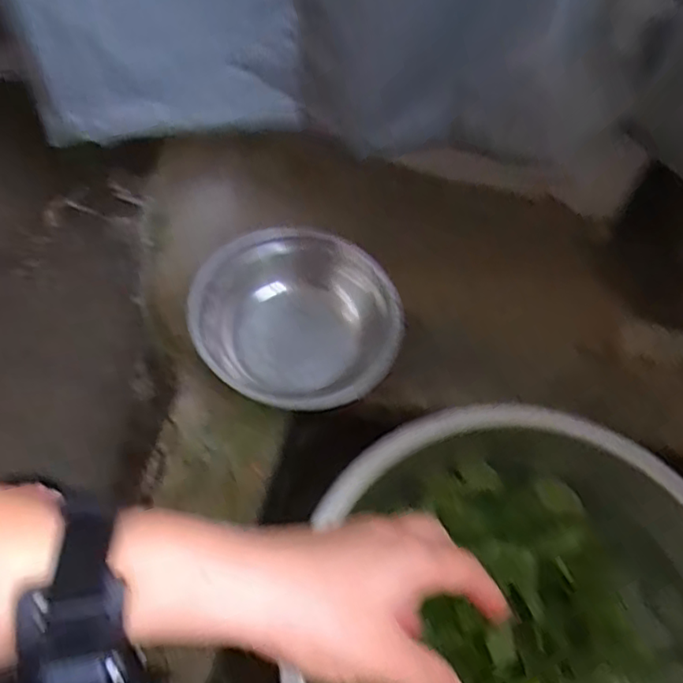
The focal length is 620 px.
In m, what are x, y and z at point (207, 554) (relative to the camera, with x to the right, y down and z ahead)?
(-0.051, 0.080, 0.236)

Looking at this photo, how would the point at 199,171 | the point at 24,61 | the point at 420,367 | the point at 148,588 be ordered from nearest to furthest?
the point at 148,588 → the point at 24,61 → the point at 199,171 → the point at 420,367

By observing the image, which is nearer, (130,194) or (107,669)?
(107,669)

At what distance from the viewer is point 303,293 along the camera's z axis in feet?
2.237

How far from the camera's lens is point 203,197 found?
91.3cm

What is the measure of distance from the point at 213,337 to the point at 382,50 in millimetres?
348

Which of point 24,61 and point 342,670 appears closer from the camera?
point 342,670

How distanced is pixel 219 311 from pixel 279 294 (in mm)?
70

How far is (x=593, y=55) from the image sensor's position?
629 mm

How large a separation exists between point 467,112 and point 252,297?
1.087ft

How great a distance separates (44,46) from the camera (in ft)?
2.246

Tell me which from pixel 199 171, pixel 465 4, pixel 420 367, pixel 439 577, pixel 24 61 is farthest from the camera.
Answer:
pixel 420 367

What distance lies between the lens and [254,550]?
0.801ft

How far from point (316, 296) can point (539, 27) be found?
354 mm

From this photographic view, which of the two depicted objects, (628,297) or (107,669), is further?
(628,297)

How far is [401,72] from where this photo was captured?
68.2cm

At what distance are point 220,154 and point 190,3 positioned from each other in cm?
26.9

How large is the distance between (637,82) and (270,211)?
51.7 centimetres

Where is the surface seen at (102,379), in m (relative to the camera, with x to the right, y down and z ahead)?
(-0.309, 0.049, 0.807)

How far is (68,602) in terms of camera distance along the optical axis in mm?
217

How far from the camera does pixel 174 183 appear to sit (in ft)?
2.951

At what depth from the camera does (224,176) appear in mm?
904

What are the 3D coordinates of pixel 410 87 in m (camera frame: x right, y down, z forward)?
(0.078, -0.286, 0.702)
